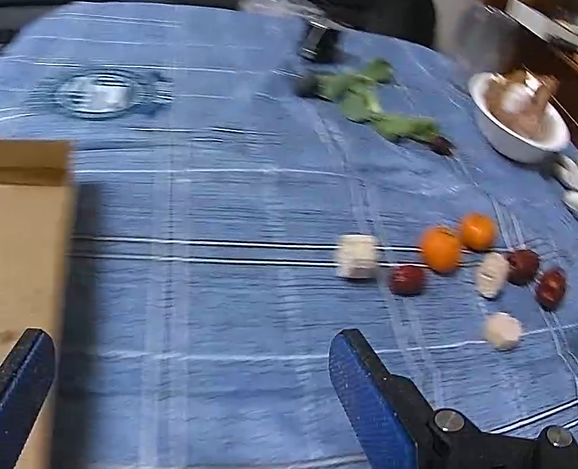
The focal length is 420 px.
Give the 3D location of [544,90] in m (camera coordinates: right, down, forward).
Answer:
(0.332, -0.170, 0.437)

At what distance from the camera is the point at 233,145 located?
1.220 ft

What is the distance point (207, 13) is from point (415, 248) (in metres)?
0.530

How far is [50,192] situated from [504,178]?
45.8 cm

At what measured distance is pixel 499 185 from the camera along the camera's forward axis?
429mm

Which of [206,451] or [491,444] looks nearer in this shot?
[491,444]

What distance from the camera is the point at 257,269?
0.921 ft

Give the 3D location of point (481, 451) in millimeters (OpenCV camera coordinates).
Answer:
(42, 43, 72)

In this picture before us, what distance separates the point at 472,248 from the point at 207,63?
1.225 feet

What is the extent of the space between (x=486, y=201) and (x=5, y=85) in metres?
0.522

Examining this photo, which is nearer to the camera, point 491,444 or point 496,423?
point 491,444

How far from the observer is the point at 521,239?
1.194 ft

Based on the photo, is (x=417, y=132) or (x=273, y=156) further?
(x=417, y=132)

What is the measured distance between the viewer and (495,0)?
119.3cm

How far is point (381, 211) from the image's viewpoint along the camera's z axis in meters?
0.349

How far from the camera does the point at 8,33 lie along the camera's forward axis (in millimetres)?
1016

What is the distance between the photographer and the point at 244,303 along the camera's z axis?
10.22 inches

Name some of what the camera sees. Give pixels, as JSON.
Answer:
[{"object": "glass dish", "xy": [100, 93]}]
